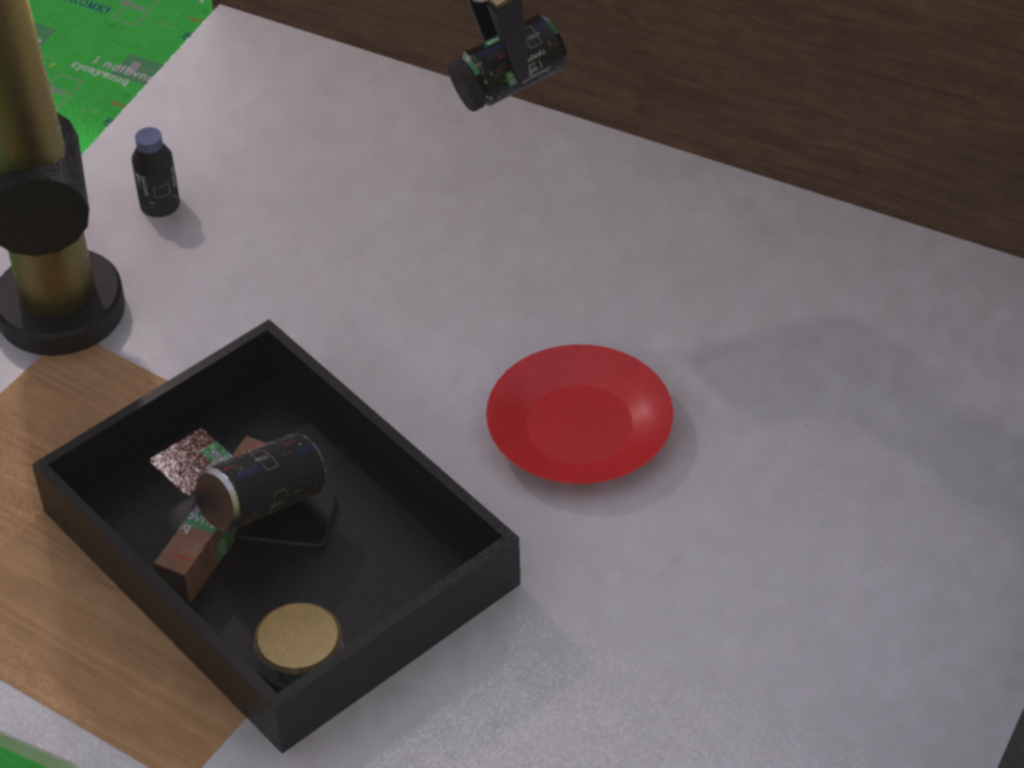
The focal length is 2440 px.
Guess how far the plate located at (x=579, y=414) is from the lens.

2.58 meters

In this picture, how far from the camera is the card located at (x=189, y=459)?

2.45 meters

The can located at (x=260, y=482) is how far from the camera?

2.40 meters

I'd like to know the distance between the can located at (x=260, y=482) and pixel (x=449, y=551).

0.21 meters

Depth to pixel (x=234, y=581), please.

2.44 meters

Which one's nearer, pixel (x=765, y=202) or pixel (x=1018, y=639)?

pixel (x=1018, y=639)

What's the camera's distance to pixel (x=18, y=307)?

2.66 meters

